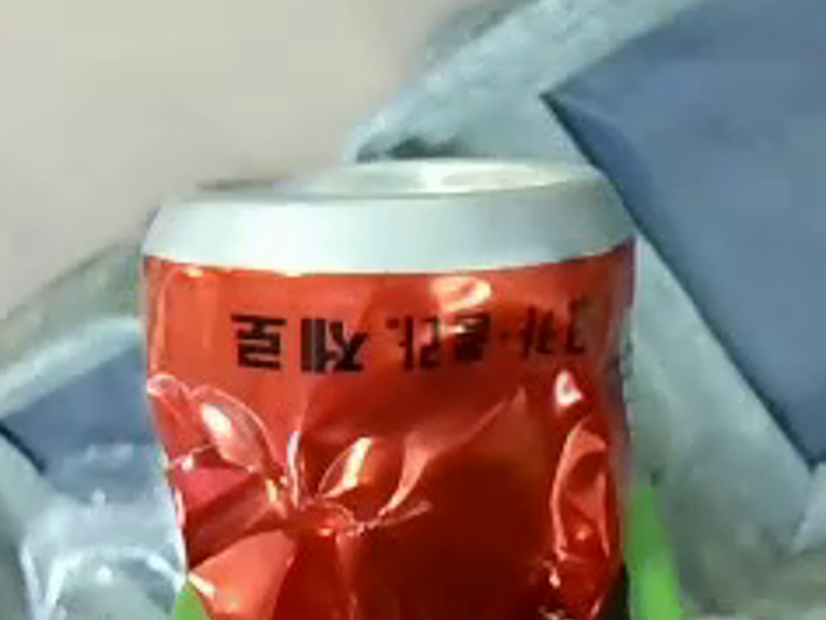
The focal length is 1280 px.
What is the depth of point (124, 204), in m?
0.493
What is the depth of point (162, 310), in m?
0.120
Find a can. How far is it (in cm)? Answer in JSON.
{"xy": [386, 401], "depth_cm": 11.2}
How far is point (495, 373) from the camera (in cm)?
11.3
